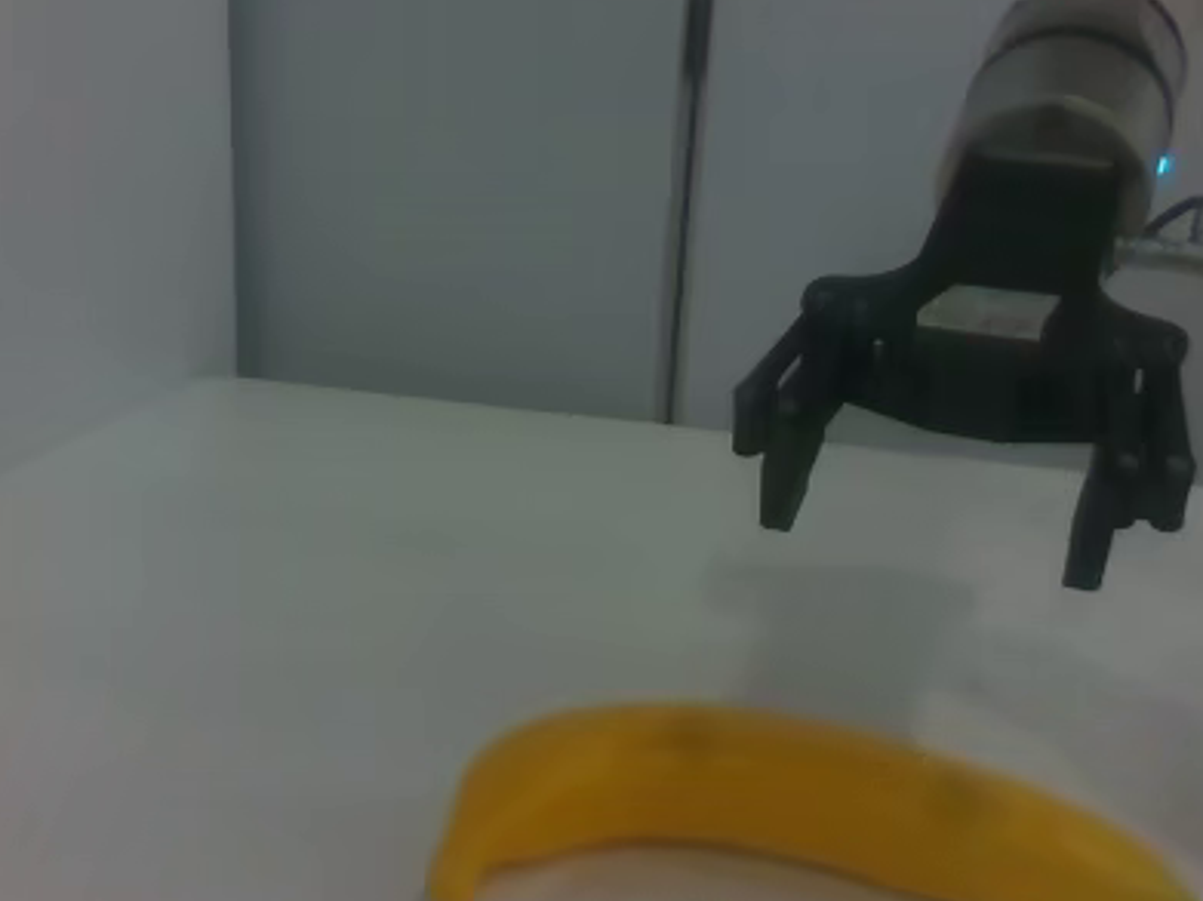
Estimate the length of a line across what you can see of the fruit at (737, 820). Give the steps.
Real size: about 17.1 cm
Edges: (453, 808), (1136, 837)
Size in the image = sqrt((1136 - 453)^2 + (837 - 808)^2) = 684 px
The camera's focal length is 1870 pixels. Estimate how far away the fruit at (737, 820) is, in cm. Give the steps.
Depth = focal length * real size / size in the image = 1870 * 17.1 / 684 = 46.8 cm
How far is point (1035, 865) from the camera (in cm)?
46.9
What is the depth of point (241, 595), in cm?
69.3
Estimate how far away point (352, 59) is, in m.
0.950
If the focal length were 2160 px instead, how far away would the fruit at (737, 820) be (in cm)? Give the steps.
Depth = focal length * real size / size in the image = 2160 * 17.1 / 684 = 54.0 cm
